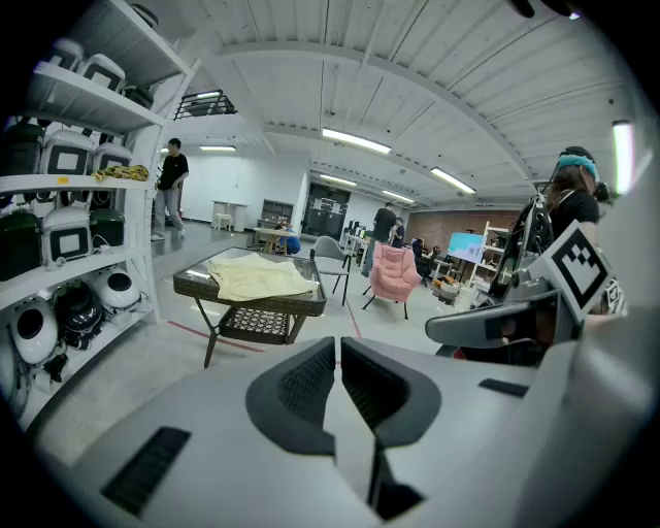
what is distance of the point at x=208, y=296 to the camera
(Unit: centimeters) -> 47.7 centimeters
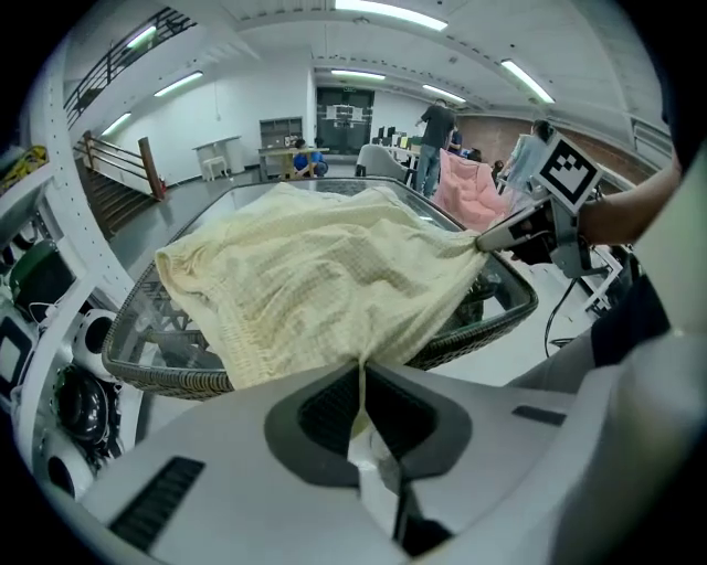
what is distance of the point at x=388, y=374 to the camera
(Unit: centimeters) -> 8.6 centimeters
